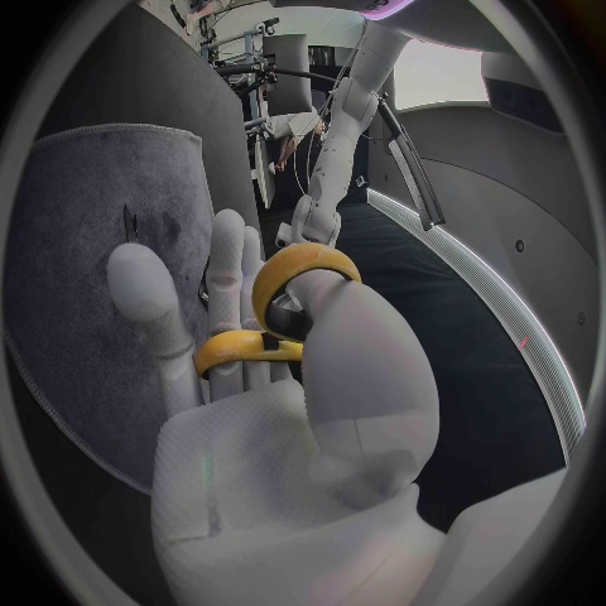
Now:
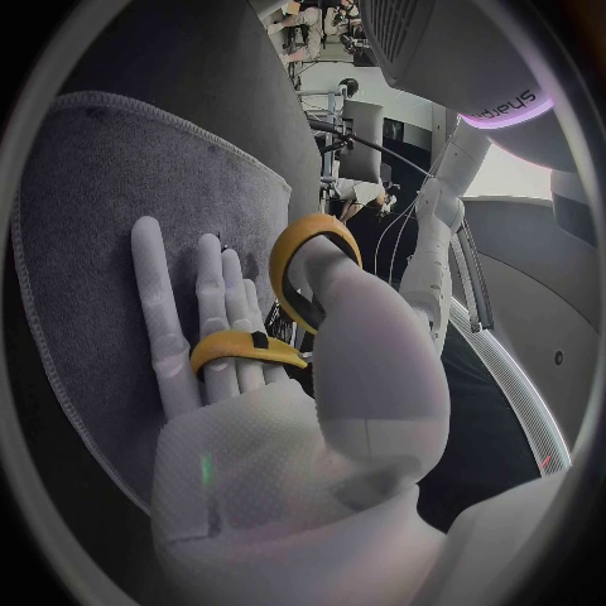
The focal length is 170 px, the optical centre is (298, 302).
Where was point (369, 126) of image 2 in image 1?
[294, 57]
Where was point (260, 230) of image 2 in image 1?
[172, 187]
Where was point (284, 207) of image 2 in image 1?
[198, 159]
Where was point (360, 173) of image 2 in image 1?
[290, 105]
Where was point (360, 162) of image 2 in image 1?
[288, 93]
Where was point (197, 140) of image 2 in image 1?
[89, 136]
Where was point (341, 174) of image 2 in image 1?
[272, 113]
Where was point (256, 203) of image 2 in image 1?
[162, 165]
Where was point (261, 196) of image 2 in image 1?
[166, 156]
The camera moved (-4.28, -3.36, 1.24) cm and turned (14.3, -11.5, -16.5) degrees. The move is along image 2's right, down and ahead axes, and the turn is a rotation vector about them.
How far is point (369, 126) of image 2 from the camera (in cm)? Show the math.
Match in image 1: (294, 57)
Lens distortion: too large to triangulate
Depth by eye ≈ 105.8 cm
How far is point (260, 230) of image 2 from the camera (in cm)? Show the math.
Match in image 1: (172, 187)
Lens distortion: too large to triangulate
Depth by eye ≈ 20.8 cm
